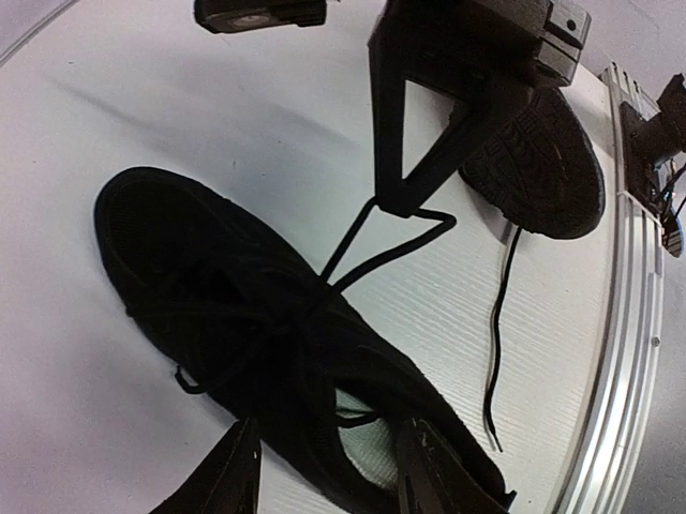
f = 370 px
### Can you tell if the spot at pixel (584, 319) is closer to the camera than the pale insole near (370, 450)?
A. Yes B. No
B

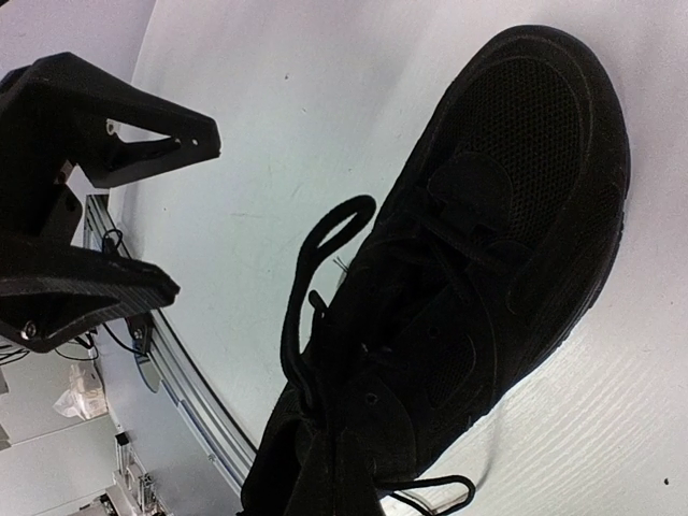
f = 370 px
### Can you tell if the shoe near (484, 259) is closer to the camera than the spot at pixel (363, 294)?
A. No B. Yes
B

